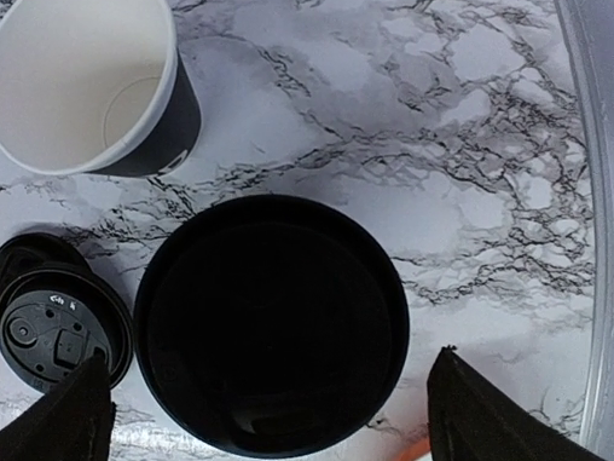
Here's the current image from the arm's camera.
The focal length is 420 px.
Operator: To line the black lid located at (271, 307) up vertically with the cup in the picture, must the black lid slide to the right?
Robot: no
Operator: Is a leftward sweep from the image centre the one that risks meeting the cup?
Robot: yes
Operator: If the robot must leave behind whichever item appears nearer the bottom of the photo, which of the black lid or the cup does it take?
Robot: the cup
